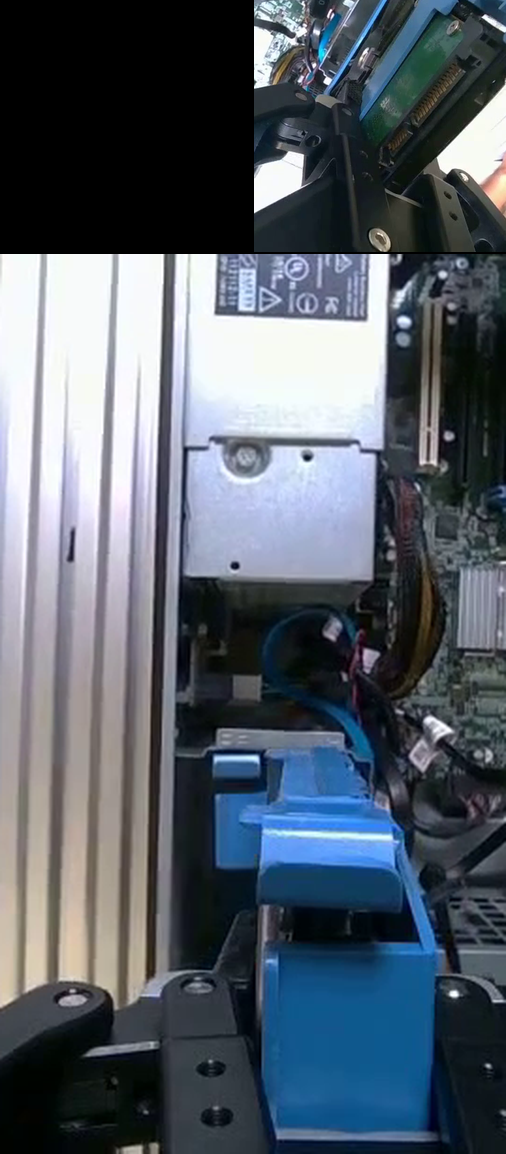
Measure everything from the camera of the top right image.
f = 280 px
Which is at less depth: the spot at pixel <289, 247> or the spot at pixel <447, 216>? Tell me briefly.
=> Should be the spot at pixel <289, 247>.
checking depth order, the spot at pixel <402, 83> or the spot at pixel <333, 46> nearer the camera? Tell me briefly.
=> The spot at pixel <402, 83>, I think.
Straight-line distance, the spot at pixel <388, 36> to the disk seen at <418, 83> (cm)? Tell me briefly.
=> Just about 5.6 cm.
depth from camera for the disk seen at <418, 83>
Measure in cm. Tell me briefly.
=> Somewhere near 10.4 cm.
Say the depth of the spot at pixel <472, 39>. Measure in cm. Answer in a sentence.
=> The depth is 8.8 cm.
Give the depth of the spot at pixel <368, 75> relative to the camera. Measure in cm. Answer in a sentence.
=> I'd say 15.1 cm.
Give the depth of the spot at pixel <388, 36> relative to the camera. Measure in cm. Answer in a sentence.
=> I'd say 14.9 cm.
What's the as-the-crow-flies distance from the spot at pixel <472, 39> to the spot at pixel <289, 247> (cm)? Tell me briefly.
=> About 7.8 cm.
